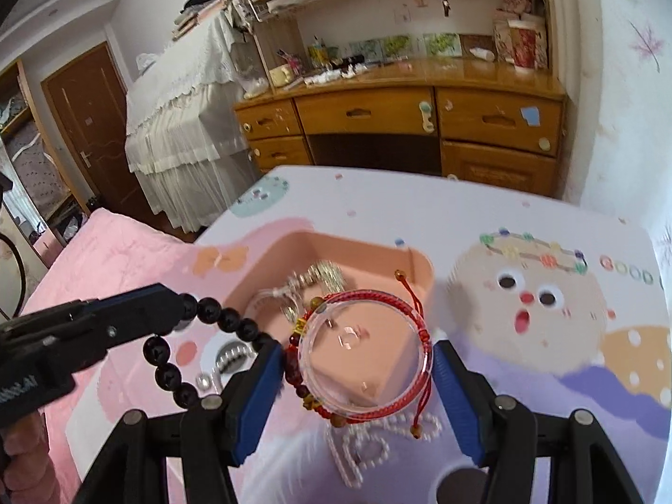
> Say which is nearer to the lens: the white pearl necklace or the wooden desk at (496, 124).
the white pearl necklace
